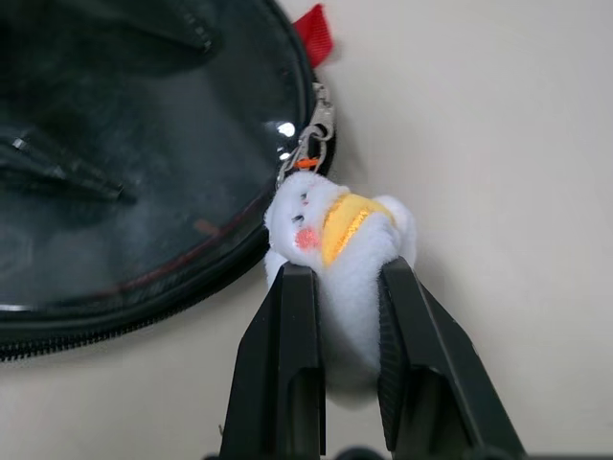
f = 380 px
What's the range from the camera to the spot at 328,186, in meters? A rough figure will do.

0.09 m

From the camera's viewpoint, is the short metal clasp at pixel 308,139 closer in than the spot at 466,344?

nope

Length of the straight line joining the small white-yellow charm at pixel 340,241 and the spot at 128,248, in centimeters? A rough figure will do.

8 cm

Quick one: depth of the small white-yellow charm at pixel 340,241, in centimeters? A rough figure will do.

8 cm

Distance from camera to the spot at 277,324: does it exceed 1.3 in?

yep

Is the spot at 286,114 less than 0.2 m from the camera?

yep

